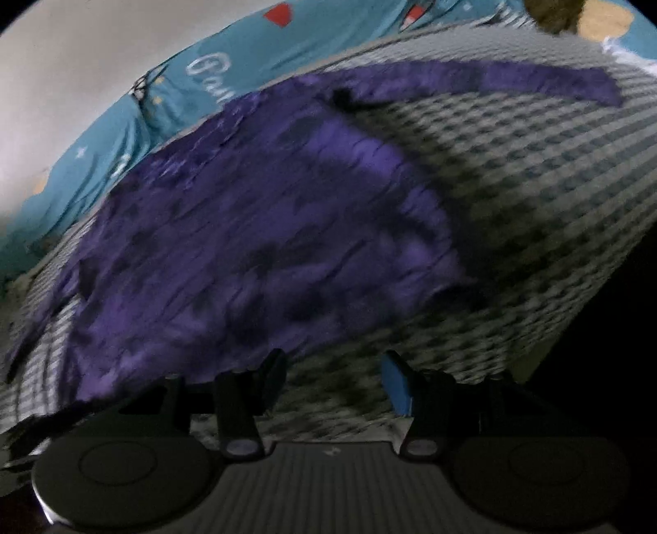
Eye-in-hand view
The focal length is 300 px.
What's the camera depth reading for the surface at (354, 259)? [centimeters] 18
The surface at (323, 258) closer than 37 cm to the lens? Yep
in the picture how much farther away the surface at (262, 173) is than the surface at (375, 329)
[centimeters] 12
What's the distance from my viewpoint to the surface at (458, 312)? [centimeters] 19
